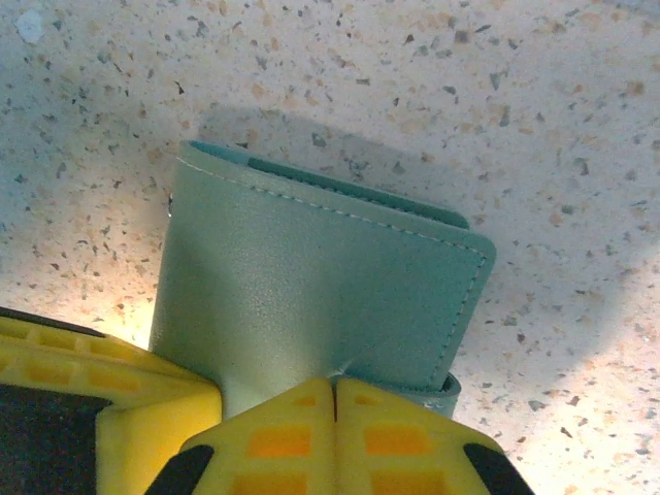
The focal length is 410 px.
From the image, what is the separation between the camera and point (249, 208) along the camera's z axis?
92 millimetres

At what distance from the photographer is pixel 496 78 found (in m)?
0.09

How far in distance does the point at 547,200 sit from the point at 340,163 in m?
0.05

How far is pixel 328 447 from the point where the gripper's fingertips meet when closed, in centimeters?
3.1

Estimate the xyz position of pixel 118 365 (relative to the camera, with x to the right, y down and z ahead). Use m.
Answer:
(-0.048, 0.025, 0.089)

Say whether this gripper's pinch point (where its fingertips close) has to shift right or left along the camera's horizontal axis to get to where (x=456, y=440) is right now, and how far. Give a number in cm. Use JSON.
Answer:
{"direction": "right", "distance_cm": 1.8}

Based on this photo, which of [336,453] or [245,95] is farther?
[245,95]

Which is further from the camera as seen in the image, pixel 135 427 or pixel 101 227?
pixel 101 227

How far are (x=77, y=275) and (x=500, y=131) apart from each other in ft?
0.41

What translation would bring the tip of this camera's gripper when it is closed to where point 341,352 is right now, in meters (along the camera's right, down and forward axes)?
(0.001, -0.010, 0.005)

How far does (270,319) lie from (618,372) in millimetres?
93

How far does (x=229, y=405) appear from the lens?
0.11 meters

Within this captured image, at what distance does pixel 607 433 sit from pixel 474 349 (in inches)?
1.76

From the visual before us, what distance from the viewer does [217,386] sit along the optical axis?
105 mm

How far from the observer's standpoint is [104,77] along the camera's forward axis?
0.10 m

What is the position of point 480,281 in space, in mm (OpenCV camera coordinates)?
(34, 7, 92)

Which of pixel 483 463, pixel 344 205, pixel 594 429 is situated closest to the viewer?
pixel 483 463

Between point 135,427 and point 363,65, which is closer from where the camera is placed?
point 135,427

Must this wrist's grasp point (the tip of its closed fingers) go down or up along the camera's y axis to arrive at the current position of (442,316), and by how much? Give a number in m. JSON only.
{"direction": "up", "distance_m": 0.019}

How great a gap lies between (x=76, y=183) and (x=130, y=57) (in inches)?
1.51

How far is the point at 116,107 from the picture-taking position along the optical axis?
107 millimetres

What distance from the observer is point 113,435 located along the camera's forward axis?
0.07 m

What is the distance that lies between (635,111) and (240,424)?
10.8cm

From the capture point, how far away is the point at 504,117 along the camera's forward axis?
9.5 cm

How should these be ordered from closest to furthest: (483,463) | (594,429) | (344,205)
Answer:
(483,463), (344,205), (594,429)

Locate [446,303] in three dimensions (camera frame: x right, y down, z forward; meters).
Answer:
(0.027, 0.012, 0.094)

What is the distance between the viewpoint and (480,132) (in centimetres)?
9.7
